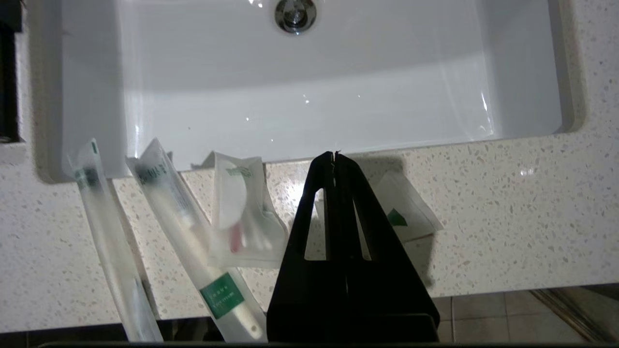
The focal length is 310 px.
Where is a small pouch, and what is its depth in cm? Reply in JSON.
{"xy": [239, 212], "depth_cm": 26.1}
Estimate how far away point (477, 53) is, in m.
0.41
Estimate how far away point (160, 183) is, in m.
0.27
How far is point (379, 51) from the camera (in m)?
0.43
